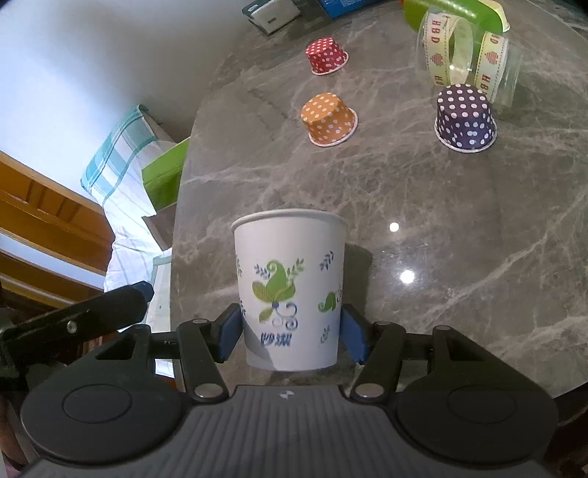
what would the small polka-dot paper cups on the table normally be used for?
They're normally used for baking or serving cupcakes and muffins.
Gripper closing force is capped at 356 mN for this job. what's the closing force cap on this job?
The gripper closing force is capped at 356 mN.
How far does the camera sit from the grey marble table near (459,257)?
About 140 mm
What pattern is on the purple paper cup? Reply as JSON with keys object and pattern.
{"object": "purple paper cup", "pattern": "white polka dots"}
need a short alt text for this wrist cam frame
Gripper holding a white cup above a marble table
